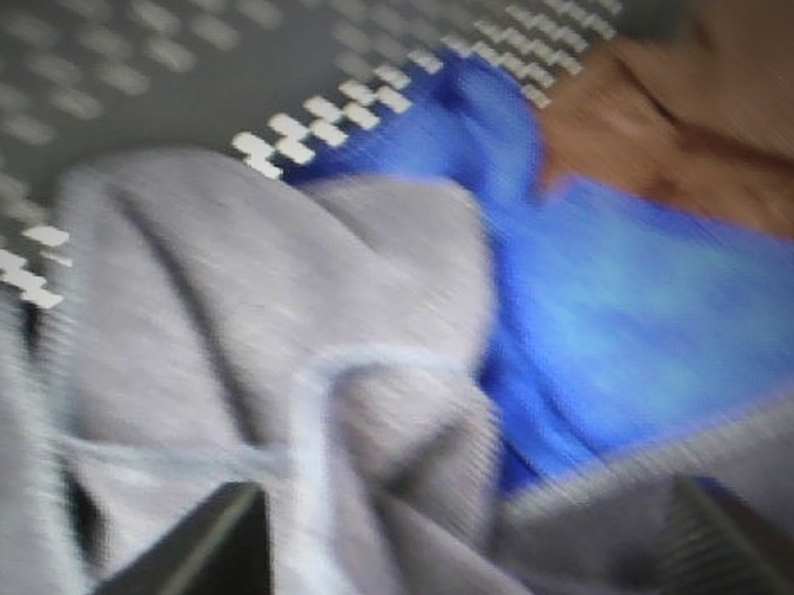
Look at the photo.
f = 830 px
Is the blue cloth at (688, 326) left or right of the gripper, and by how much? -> right 5.9 centimeters
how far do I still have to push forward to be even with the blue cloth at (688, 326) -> 9.6 centimeters
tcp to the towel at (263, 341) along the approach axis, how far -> 6.4 centimeters
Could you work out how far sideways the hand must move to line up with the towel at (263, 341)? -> left 4.2 centimeters
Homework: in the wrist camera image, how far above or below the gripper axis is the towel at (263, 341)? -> up 0.5 centimeters
